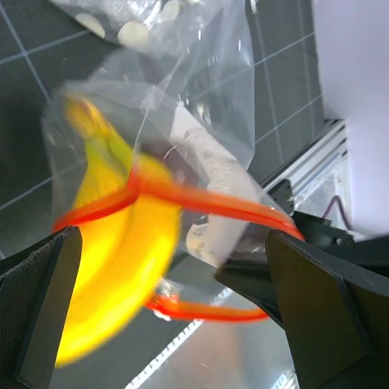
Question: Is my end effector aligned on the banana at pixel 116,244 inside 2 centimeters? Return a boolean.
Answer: False

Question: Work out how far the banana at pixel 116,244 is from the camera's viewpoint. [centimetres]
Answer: 18.1

